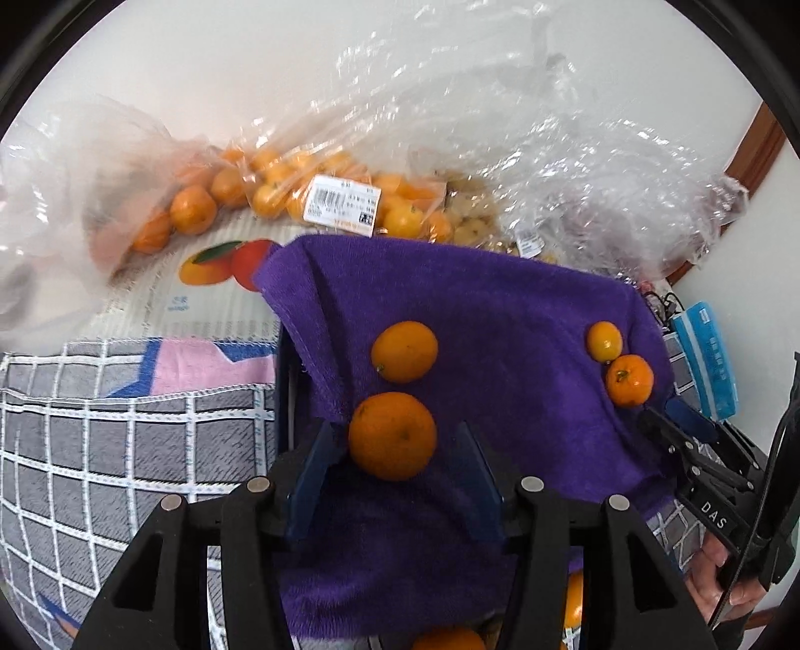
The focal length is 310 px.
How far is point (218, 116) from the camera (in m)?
0.190
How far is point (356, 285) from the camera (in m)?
0.183
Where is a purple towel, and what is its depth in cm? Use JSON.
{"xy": [390, 558], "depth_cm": 11.7}
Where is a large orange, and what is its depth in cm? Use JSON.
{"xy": [393, 432], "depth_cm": 12.7}
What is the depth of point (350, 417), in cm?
15.1
